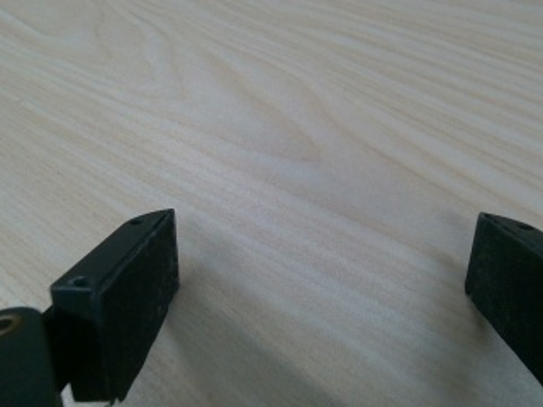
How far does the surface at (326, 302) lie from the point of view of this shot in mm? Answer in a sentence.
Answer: The camera is 100 millimeters from the surface at (326, 302).
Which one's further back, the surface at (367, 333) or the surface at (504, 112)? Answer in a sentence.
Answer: The surface at (504, 112) is deeper.
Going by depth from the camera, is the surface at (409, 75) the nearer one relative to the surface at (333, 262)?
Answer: No
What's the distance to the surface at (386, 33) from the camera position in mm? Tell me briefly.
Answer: Close to 153 millimeters.
